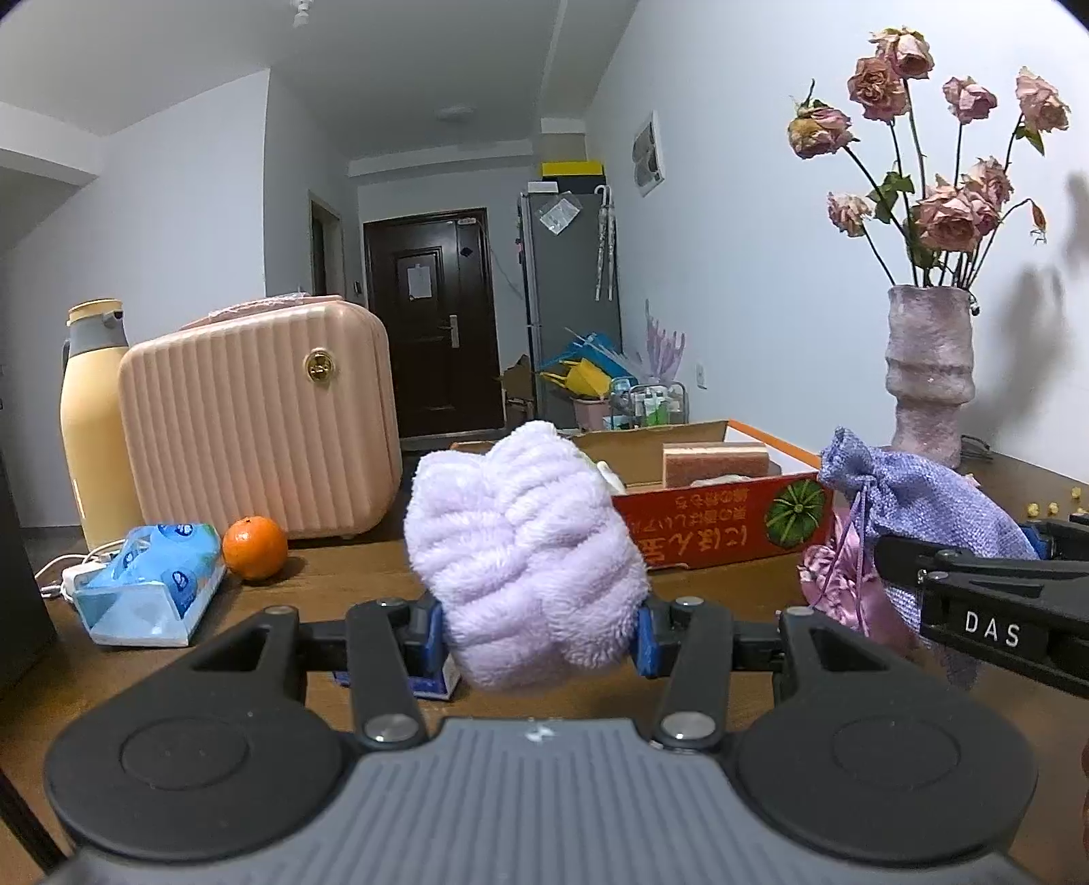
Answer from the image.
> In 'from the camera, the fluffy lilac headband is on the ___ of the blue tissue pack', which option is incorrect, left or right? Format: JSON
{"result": "left"}
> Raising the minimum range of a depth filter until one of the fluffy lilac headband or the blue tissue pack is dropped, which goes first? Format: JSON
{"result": "the fluffy lilac headband"}
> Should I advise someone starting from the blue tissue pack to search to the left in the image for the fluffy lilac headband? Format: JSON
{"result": "no"}
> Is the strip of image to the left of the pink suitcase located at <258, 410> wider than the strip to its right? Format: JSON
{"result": "no"}
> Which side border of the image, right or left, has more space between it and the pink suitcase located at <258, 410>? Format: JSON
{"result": "right"}
